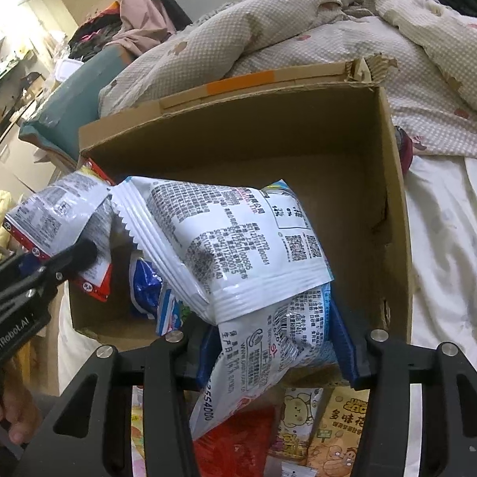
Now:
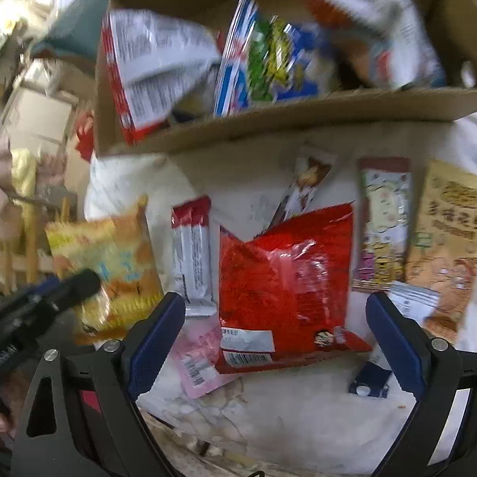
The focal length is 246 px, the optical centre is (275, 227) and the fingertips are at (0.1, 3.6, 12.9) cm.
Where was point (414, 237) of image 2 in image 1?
[317, 432]
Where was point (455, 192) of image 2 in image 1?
[355, 404]
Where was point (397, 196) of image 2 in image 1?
[307, 405]
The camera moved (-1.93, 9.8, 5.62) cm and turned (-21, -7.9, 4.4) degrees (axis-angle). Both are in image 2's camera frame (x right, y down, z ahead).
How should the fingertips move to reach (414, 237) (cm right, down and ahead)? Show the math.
In image 1: (317, 432)
Lens distortion: too large to triangulate
Depth by eye ≈ 13.9 cm
Right of the camera ≈ 8.9 cm
Down from the camera ≈ 0.7 cm
Offset = (right, down, depth) − fingertips = (8.9, 0.7, 13.9) − (0.1, 3.6, 12.9) = (8.8, -2.9, 1.0) cm
Between the fingers? no
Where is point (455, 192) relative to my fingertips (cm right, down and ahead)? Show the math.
In image 1: (355, 404)
Lens distortion: too large to triangulate
Depth by eye ≈ 12.6 cm
Right of the camera ≈ 11.6 cm
Down from the camera ≈ -2.3 cm
Offset = (right, down, depth) − fingertips = (11.6, -2.3, 12.6) − (0.1, 3.6, 12.9) = (11.5, -5.9, -0.3) cm
Between the fingers? no
